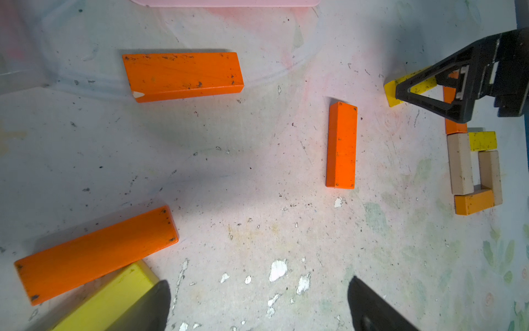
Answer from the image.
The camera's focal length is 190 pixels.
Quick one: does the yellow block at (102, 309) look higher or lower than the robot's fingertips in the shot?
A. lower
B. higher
A
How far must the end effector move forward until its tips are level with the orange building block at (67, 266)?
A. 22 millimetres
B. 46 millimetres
A
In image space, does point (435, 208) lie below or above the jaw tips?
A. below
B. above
B
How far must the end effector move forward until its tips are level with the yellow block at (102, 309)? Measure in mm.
13 millimetres.
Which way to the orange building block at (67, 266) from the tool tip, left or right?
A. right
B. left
B
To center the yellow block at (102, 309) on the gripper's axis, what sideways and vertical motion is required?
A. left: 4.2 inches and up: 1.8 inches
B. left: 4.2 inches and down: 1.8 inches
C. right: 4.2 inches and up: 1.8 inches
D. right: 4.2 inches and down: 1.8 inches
B
